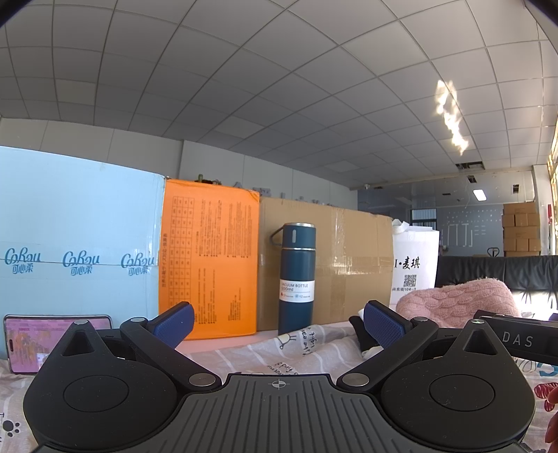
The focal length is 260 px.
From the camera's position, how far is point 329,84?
2.360 meters

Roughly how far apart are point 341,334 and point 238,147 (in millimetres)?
4098

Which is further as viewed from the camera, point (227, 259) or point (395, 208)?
point (395, 208)

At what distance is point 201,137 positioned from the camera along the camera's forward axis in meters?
3.754

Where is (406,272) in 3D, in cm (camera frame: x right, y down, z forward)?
(40.4, 14.3, 75.4)

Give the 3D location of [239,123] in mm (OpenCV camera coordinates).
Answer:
(-535, -1394, 3327)

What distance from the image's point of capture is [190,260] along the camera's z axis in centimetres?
42.7

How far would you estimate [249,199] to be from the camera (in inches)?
19.41

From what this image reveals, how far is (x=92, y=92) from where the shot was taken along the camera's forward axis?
7.155ft

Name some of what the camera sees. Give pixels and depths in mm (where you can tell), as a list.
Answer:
- brown cardboard box [349, 258]: 603 mm
- orange box [209, 265]: 442 mm
- printed bedsheet [244, 356]: 335 mm
- phone [23, 342]
- dark blue vacuum bottle [297, 279]: 454 mm
- light blue carton [76, 237]: 256 mm

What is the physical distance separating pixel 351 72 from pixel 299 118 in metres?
1.081

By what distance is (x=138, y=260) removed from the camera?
12.78 inches

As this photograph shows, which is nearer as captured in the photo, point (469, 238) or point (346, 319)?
point (346, 319)

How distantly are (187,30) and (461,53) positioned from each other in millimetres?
2283

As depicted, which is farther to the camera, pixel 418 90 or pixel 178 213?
pixel 418 90

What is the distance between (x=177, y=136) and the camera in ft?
12.026

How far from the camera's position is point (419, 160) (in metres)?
3.991

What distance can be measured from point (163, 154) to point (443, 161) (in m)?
4.614
